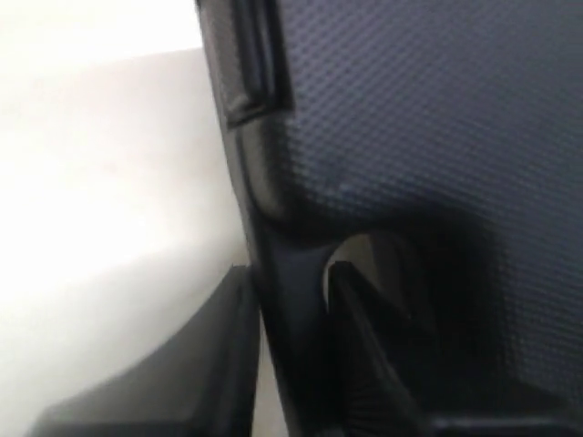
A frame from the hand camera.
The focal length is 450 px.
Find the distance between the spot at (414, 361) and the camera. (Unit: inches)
2.7 inches

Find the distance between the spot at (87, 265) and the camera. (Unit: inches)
6.6 inches

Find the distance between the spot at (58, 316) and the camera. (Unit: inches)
6.3 inches

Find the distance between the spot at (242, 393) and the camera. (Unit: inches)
3.7 inches

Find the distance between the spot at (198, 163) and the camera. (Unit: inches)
7.2 inches

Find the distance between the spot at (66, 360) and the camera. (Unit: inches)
6.2 inches

